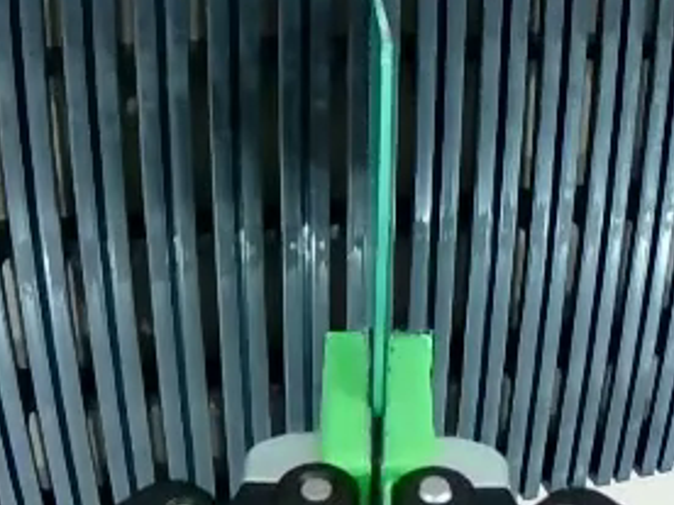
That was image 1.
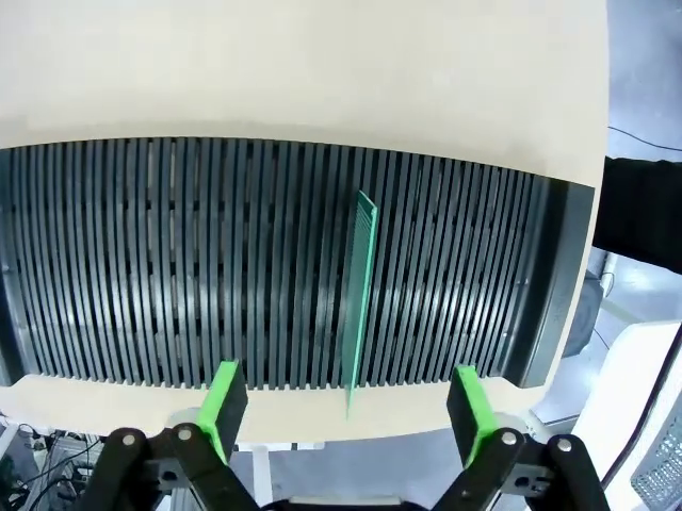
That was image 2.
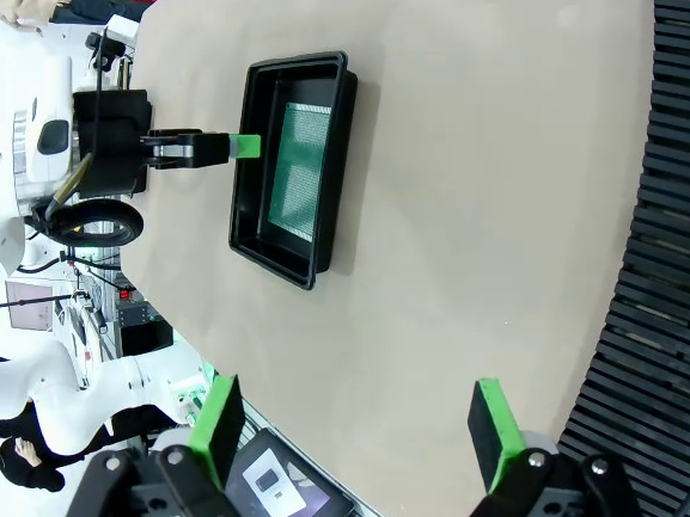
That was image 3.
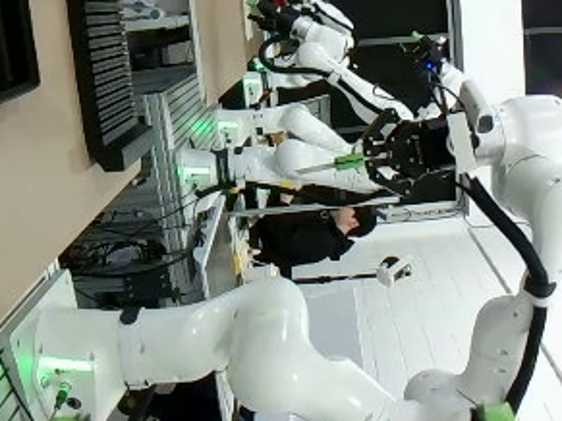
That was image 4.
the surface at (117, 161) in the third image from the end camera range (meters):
0.205
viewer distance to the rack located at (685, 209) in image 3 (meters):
0.151
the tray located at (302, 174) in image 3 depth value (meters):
0.385
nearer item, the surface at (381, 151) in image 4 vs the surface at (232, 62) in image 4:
surface at (381, 151) in image 4
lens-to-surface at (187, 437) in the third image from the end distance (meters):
0.089
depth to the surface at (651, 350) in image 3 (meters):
0.167
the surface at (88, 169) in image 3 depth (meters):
0.280
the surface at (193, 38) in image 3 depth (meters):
0.558
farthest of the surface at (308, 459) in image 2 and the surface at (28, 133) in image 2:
surface at (308, 459) in image 2
